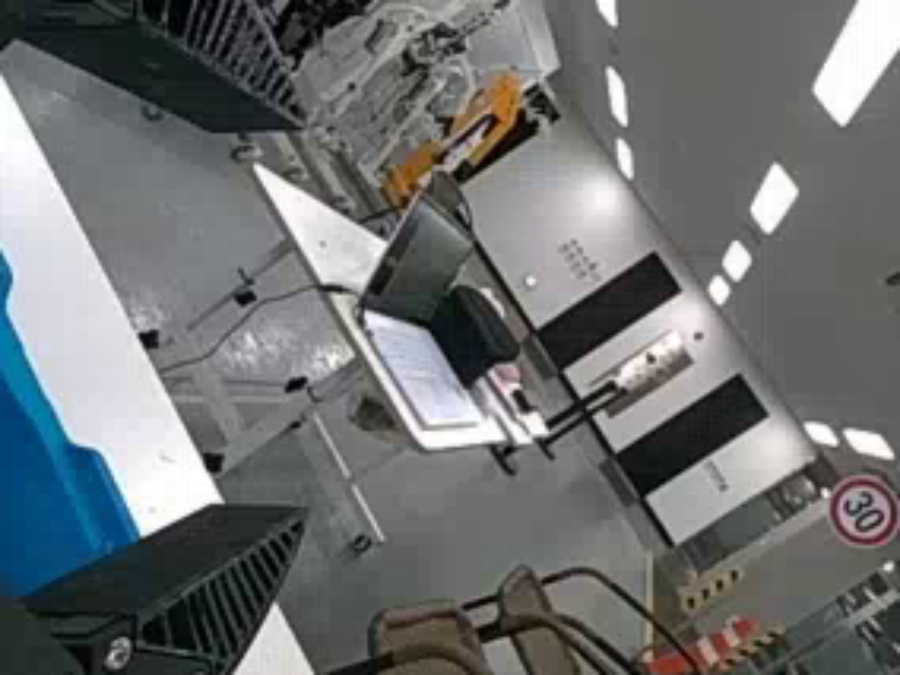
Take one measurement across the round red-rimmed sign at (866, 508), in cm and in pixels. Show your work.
True span ~ 44.7 cm
Opposite edges: (866, 476), (866, 546)
Span in the image = 546 - 476 = 70 px
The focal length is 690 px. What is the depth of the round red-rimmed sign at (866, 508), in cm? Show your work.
Distance = focal length * true span / span in the image = 690 * 44.7 / 70 = 440.6 cm
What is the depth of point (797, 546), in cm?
741.8
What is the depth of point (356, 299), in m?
1.171
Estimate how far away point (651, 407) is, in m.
10.142
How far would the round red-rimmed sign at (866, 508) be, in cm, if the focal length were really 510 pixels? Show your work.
Distance = focal length * true span / span in the image = 510 * 44.7 / 70 = 325.7 cm
